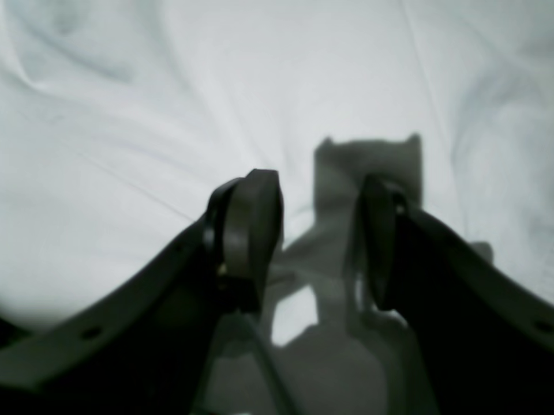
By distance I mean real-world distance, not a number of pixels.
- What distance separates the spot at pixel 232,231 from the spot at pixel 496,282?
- Looks like 0.061 metres.
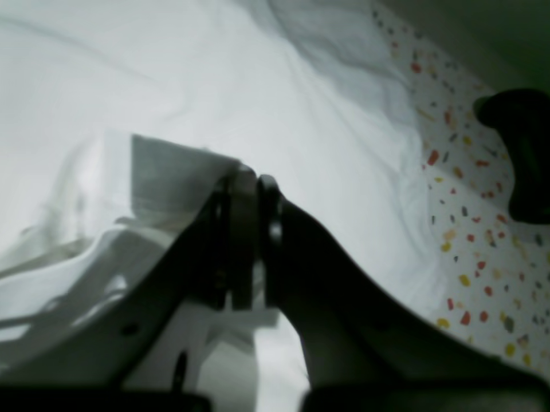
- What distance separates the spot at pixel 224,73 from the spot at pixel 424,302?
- Looks like 0.234 metres.
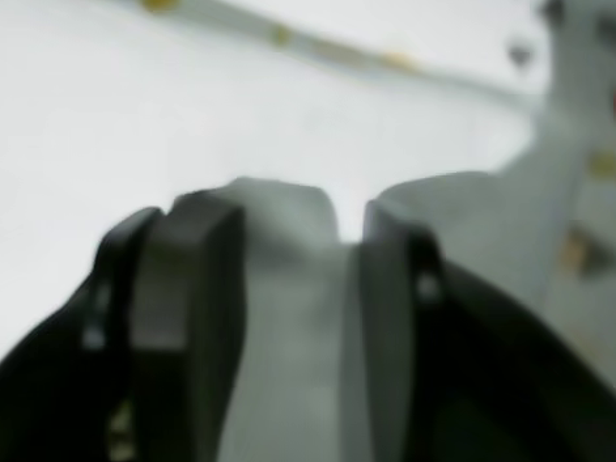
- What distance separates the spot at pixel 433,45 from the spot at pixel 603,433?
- Looks like 0.130 metres.
